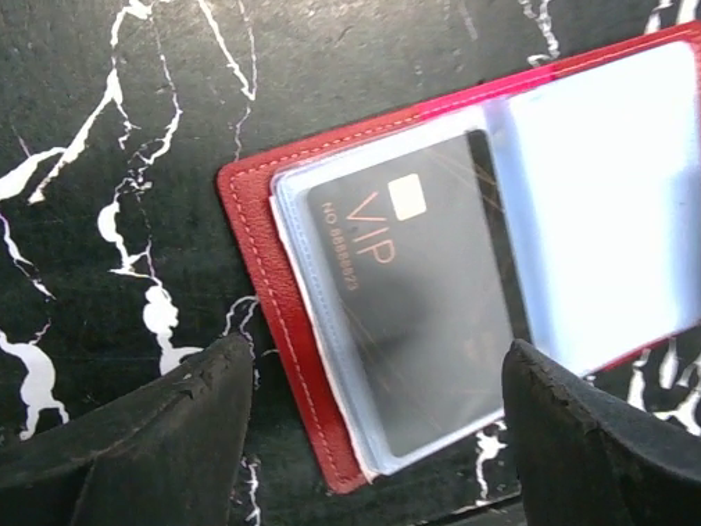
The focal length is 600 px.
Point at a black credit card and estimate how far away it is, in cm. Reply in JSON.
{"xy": [412, 233], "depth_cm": 16.5}
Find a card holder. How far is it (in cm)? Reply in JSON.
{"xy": [596, 128], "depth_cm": 17.8}
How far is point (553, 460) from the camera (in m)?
0.105
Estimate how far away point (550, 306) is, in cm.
18.7
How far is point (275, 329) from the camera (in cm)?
16.4
